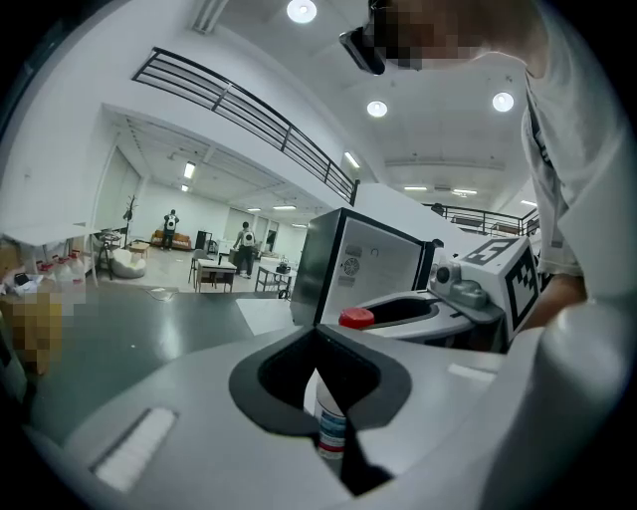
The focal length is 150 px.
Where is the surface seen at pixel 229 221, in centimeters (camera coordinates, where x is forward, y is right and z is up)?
(601.3, -364.4, 132.6)

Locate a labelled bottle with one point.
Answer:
[330, 424]

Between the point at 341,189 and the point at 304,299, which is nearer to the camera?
the point at 304,299

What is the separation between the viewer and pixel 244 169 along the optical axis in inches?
121.50

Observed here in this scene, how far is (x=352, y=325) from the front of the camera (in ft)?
0.435

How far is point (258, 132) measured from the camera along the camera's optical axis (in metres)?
2.369

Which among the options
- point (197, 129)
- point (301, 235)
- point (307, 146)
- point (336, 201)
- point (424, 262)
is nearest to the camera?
point (424, 262)

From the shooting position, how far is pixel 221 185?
4.281m

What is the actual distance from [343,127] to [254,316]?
5.458 meters

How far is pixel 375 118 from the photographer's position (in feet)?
12.459

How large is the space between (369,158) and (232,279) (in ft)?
20.778

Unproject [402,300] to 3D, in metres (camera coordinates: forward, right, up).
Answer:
(0.155, 0.103, -0.056)

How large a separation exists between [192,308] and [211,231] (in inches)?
213.05

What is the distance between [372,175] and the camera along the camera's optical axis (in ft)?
19.902

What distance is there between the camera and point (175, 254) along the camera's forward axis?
15.240 ft

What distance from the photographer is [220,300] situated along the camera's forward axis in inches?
84.31

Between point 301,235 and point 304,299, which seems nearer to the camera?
point 304,299

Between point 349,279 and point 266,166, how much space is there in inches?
104.96
